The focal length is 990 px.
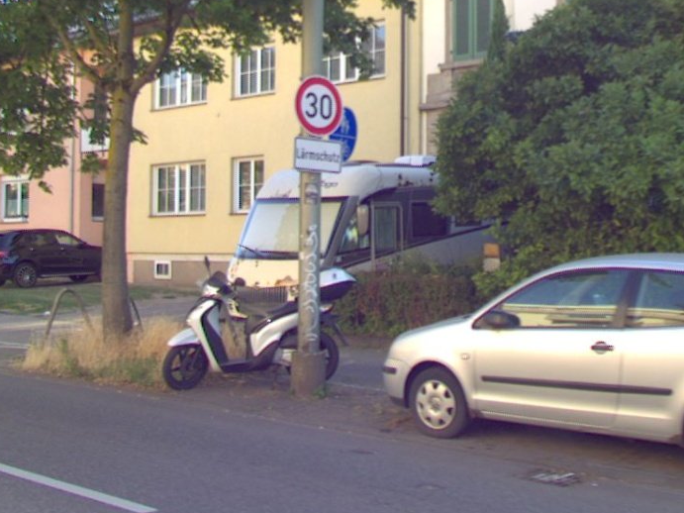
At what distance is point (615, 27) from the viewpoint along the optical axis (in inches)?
464

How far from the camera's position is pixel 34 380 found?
11.9 meters

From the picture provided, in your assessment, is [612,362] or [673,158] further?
[673,158]

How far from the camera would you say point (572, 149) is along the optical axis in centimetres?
1209

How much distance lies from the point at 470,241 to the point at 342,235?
339 centimetres

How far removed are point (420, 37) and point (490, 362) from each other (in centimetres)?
1608

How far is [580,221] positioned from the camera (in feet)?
38.0

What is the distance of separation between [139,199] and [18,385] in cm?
1883

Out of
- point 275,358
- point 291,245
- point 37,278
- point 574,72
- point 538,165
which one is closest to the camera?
point 275,358

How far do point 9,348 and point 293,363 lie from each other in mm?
6833

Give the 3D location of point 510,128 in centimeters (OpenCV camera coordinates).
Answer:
(209, -154, 1211)

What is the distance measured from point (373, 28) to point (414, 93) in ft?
35.3

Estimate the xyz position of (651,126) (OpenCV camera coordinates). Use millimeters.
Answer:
(3458, -1413, 10841)

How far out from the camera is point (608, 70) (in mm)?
11675

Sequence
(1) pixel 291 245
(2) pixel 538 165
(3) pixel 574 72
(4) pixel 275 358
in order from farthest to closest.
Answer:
(1) pixel 291 245
(3) pixel 574 72
(2) pixel 538 165
(4) pixel 275 358

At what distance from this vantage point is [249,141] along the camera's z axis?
26.6 m

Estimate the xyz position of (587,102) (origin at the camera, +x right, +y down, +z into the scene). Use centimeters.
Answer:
(311, -189, 1232)

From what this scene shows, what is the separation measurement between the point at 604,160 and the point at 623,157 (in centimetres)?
20

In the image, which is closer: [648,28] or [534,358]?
[534,358]

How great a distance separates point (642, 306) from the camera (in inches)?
270

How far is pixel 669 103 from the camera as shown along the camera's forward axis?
1061 centimetres

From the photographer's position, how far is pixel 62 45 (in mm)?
12814
